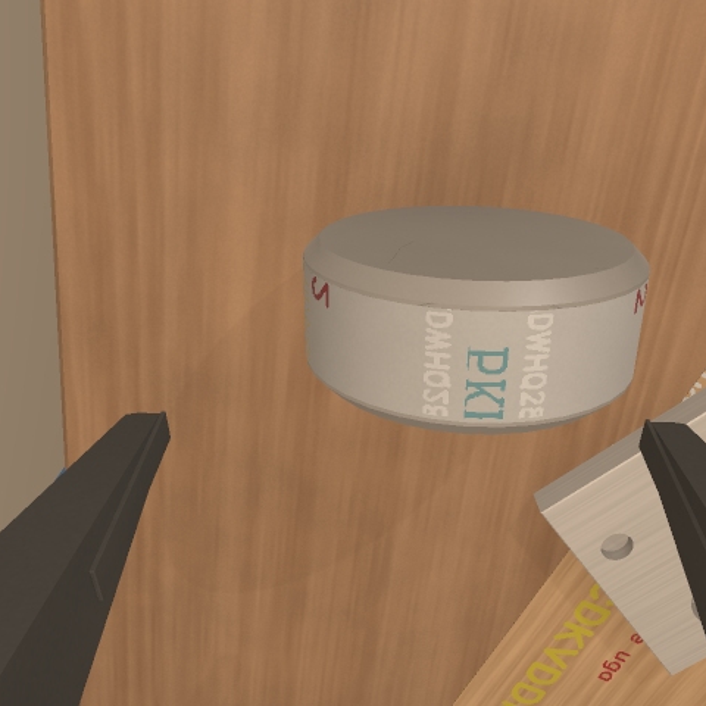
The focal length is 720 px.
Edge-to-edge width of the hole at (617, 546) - 1.2 centimeters
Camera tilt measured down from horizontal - 67 degrees
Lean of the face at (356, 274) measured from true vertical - 30 degrees
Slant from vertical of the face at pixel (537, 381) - 78 degrees
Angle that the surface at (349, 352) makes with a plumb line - 45 degrees
